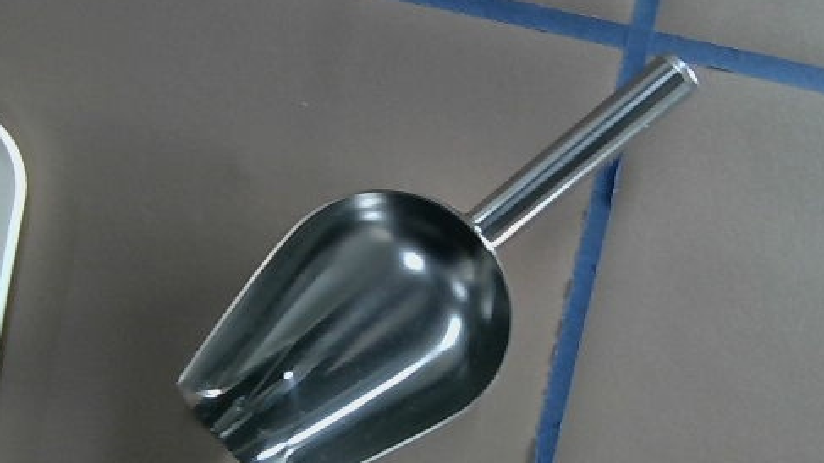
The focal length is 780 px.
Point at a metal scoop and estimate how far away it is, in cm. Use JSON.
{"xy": [368, 330], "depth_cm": 31.5}
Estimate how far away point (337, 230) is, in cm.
30.5
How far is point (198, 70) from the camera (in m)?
0.335
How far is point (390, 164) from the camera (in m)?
0.338
